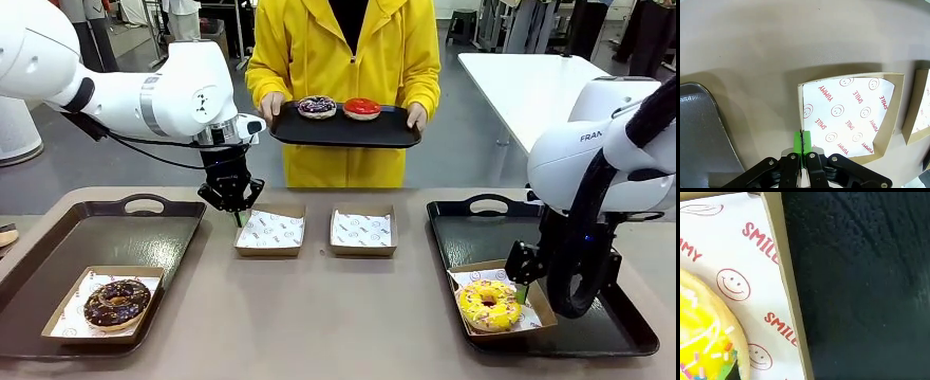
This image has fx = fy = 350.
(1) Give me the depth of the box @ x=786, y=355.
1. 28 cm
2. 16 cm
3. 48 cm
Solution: 2.
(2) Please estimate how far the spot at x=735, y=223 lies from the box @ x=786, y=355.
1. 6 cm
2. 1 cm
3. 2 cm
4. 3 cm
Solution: 1.
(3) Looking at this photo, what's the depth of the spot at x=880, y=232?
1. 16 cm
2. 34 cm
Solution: 1.
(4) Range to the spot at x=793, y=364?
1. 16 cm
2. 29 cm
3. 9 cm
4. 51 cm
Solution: 1.
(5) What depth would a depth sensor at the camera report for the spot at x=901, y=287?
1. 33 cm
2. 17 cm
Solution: 2.
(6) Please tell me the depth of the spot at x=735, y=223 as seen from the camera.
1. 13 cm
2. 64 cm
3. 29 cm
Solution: 1.
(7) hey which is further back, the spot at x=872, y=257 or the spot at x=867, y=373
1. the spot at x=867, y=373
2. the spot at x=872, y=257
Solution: 1.
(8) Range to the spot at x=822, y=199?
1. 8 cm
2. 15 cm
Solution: 2.
